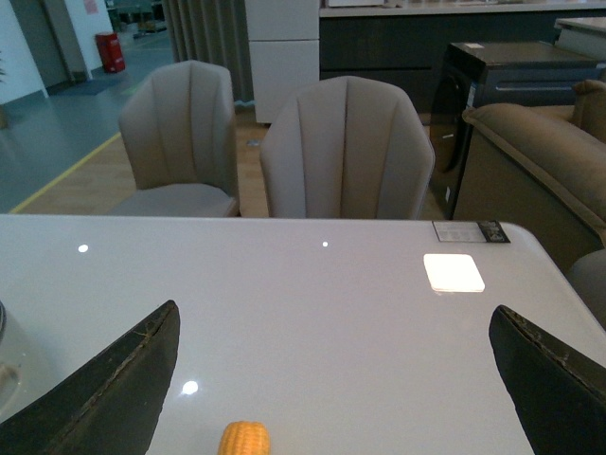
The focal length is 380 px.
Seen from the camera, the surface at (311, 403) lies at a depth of 456 millimeters.
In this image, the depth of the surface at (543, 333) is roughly 87 millimeters.
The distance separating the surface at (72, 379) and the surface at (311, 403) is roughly 430 millimeters.
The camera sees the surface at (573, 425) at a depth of 73 millimeters.
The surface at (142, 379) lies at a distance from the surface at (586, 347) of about 637 millimeters.
